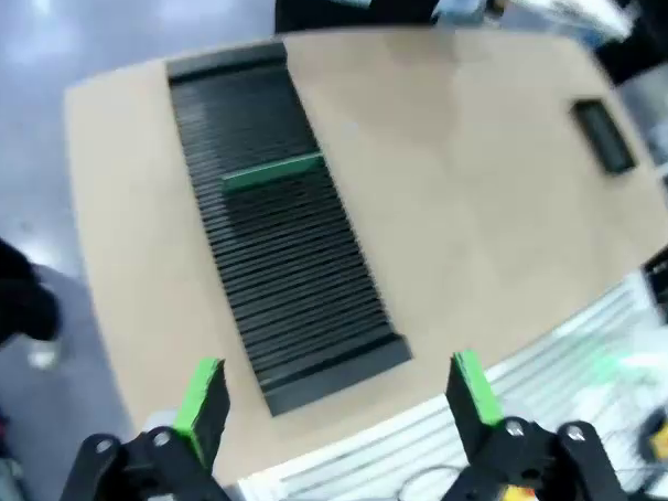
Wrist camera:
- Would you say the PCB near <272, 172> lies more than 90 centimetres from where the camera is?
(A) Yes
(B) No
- B
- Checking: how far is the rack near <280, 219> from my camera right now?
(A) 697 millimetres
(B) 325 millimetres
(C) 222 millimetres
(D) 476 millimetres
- D
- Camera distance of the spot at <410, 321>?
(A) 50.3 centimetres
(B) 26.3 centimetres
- A
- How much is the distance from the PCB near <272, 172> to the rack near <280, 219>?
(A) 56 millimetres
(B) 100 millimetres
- A
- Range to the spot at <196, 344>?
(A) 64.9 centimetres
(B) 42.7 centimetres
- B
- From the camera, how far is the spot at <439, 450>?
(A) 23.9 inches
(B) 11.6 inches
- A
